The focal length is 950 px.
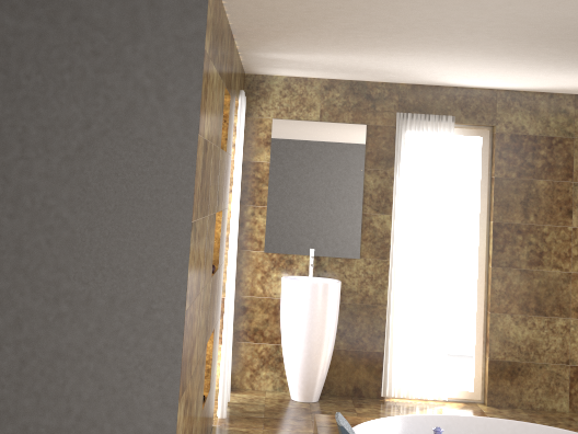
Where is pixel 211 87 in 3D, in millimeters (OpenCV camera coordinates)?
(-362, -605, 4397)

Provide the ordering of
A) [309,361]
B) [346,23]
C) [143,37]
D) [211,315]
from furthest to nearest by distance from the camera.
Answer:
[309,361] > [211,315] > [346,23] > [143,37]

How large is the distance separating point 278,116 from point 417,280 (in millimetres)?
1710

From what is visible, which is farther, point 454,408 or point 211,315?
point 454,408

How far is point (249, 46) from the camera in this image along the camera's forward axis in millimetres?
6171

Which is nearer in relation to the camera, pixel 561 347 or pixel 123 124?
pixel 123 124

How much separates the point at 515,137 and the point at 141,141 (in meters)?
4.56

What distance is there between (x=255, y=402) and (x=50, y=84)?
4008 mm

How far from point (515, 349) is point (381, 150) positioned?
1.86 m

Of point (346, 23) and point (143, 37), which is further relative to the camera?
point (346, 23)

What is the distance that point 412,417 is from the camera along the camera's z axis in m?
6.35

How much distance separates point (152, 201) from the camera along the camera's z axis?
3.92 meters

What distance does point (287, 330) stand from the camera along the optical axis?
7422 millimetres

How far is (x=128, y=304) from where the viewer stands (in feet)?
12.9

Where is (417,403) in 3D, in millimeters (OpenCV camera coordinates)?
(993, 1416, 7719)

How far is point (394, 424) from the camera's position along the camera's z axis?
20.5 feet

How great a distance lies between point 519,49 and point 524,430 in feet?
7.99

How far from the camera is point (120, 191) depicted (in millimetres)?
3915

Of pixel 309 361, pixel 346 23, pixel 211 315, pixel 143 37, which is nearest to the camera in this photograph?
pixel 143 37

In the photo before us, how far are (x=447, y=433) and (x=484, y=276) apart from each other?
1.84m

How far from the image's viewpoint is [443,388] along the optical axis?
307 inches

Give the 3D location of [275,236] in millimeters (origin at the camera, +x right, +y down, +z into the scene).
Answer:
(-112, 143, 7744)

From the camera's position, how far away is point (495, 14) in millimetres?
4591
